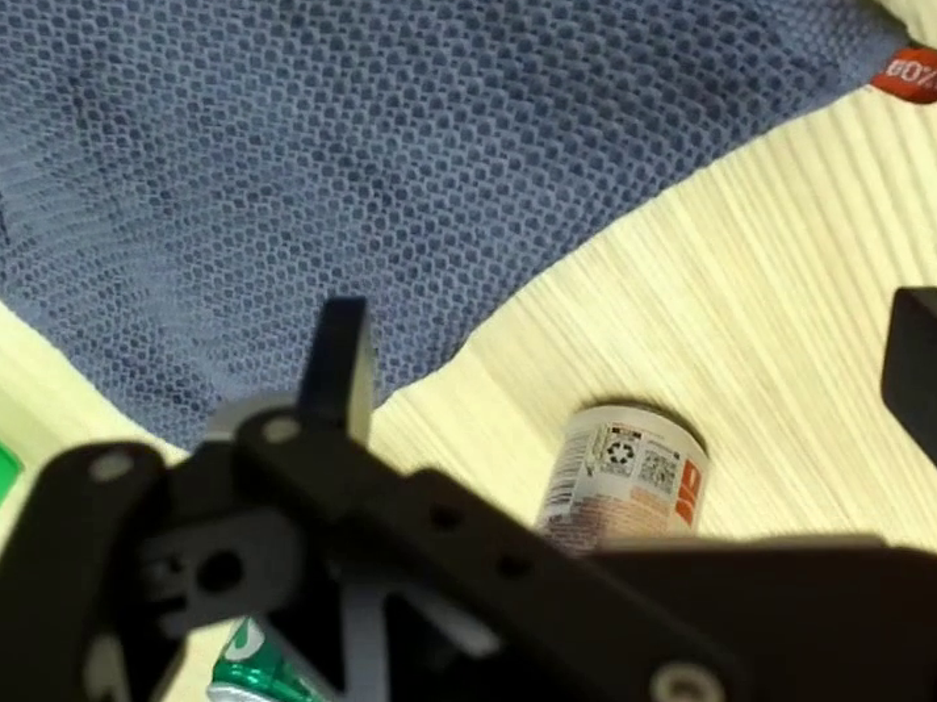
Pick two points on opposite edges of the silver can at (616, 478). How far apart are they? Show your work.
Physical span ≈ 5.3 cm
Edge pixels: (554, 467), (701, 494)
Span in the image = √((701 - 554)² + (494 - 467)²) = 149 px
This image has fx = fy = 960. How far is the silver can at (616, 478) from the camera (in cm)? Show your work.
Depth = focal length · physical span / span in the image = 960 · 5.3 / 149 = 34.1 cm
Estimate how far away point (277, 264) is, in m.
0.317
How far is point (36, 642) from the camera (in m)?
0.081
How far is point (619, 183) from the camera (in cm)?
25.7
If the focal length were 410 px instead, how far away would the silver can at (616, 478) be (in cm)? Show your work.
Depth = focal length · physical span / span in the image = 410 · 5.3 / 149 = 14.6 cm
